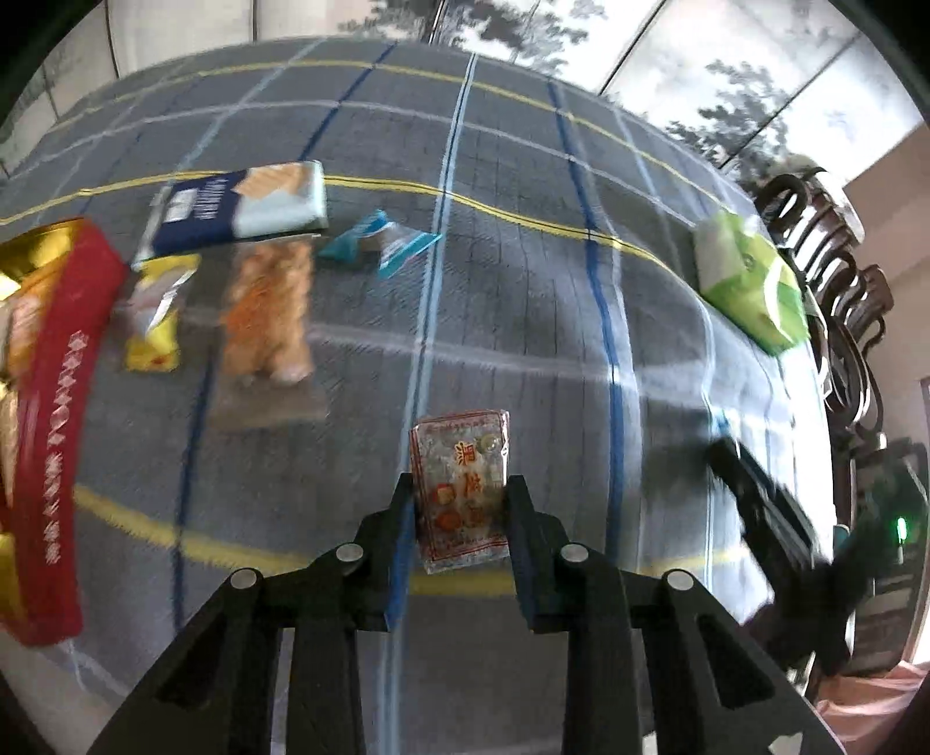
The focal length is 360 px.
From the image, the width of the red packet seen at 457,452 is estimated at 2.7 cm.
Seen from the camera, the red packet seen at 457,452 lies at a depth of 11.0 cm.
